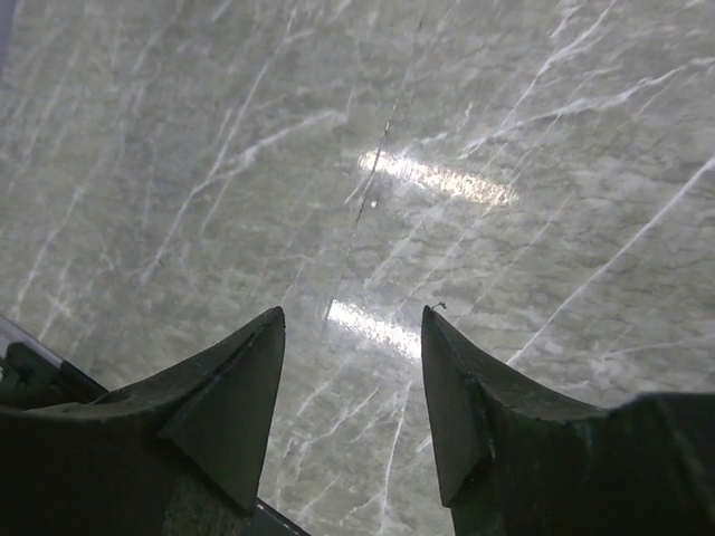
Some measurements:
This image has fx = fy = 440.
- Given point (401, 394) and point (677, 493), return the one closer to the camera.
A. point (677, 493)
B. point (401, 394)
- A
- Kindly provide the distance between point (228, 360) and point (401, 394).
A. 23cm
B. 35cm
- A
- Could you check if point (409, 243) is closer to the camera than 80cm?
A. Yes
B. No
- A
- What's the depth to point (228, 360)?
A. 10cm
B. 27cm
C. 16cm
D. 44cm
- A
